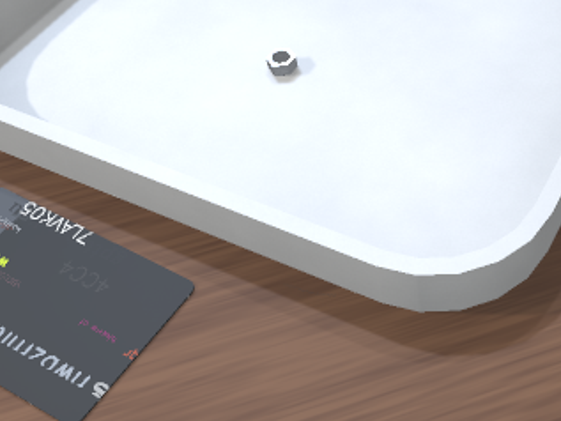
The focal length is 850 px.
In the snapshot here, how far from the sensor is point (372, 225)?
27.4 cm

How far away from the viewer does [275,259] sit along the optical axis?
0.275 meters

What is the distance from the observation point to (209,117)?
0.317 meters

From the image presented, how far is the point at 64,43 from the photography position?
35.6 cm

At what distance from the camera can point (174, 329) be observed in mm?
267

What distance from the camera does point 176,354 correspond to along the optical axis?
0.857ft

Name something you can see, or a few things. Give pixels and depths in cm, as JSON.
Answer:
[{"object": "nut", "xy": [282, 57], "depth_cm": 32.9}, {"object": "tray", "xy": [377, 96], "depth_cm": 31.0}, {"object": "card", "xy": [34, 301], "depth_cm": 28.2}]
